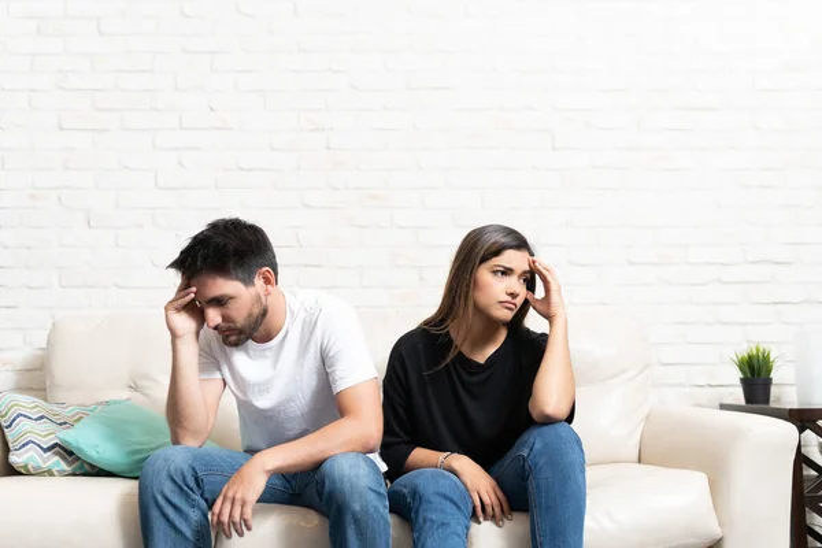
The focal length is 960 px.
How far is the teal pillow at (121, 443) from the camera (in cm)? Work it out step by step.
Edge pixels: (58, 438), (170, 438)
True size ≈ 28.4 cm
Size in the image = 170 - 58 = 112 px
Distance = focal length × true size / size in the image = 960 × 28.4 / 112 = 243.4 cm
